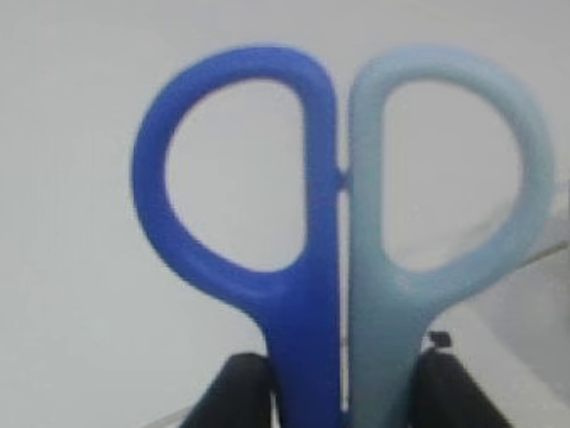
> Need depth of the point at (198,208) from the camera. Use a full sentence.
From where the picture was taken, the point at (198,208) is about 42.1 centimeters away.
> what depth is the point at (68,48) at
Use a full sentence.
From the lens, the point at (68,48) is about 58.3 centimeters away.
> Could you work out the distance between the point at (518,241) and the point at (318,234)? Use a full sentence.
The actual distance between the point at (518,241) and the point at (318,234) is close to 2.8 centimeters.
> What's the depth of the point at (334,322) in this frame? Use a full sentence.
The point at (334,322) has a depth from the camera of 11.1 centimeters.
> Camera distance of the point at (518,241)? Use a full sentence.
Seen from the camera, the point at (518,241) lies at a depth of 11.2 centimeters.
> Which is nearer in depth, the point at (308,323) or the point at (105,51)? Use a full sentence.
Of the point at (308,323) and the point at (105,51), the lower depth value goes to the point at (308,323).
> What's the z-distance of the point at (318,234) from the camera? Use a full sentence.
Relative to the camera, the point at (318,234) sits at a depth of 10.7 centimeters.
